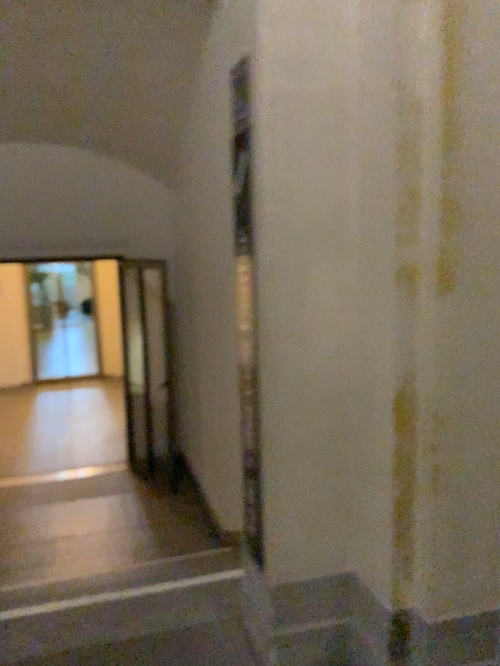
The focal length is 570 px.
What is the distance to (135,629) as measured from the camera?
7.38 feet

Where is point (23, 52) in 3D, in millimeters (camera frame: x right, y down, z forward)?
(-1673, -2053, 4156)

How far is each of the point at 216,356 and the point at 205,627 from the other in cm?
197

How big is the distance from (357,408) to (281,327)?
37cm

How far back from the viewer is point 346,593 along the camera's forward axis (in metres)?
1.96

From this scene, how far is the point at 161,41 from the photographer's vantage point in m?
3.92

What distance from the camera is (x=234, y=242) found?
1912mm

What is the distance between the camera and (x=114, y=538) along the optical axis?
14.6 feet

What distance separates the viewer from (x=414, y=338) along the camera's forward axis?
160cm

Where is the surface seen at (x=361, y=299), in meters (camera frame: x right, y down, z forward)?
(0.35, -0.10, 1.79)

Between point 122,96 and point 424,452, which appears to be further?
point 122,96

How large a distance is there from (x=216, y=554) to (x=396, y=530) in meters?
1.50

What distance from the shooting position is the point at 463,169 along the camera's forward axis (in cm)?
153

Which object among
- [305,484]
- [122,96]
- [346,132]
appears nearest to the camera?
[346,132]

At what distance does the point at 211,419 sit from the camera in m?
4.21

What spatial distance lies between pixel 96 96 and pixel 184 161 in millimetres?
909

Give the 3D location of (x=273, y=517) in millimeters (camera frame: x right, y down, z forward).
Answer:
(75, 625, 1890)

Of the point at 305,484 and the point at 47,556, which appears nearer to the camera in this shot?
the point at 305,484

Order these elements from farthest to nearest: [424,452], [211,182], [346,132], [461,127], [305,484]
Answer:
[211,182] → [305,484] → [346,132] → [424,452] → [461,127]

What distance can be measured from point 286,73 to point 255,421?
108cm

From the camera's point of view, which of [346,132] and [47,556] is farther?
[47,556]

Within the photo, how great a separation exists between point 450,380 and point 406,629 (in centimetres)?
82

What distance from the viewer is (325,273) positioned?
183 centimetres
